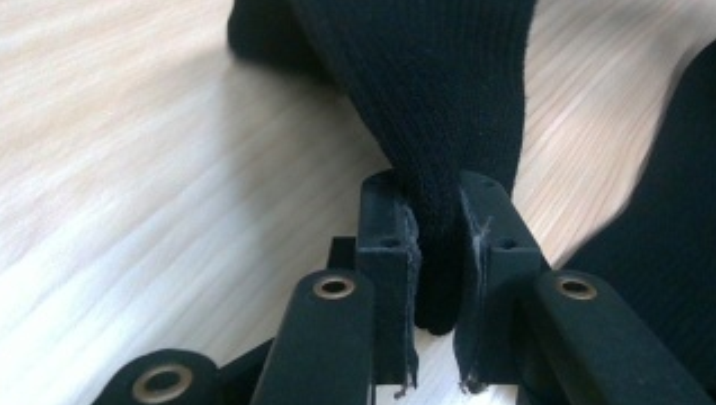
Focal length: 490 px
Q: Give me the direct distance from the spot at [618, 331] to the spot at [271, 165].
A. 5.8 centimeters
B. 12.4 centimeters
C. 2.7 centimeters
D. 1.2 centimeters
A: B. 12.4 centimeters
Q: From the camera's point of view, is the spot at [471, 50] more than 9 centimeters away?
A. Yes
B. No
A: A. Yes
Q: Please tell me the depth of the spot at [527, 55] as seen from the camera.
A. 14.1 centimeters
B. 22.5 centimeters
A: B. 22.5 centimeters
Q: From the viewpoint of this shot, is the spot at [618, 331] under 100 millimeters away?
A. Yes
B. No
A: A. Yes
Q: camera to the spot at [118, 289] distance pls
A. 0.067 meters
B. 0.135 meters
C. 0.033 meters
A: B. 0.135 meters
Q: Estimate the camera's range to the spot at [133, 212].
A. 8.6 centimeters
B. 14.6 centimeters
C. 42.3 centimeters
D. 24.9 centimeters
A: B. 14.6 centimeters
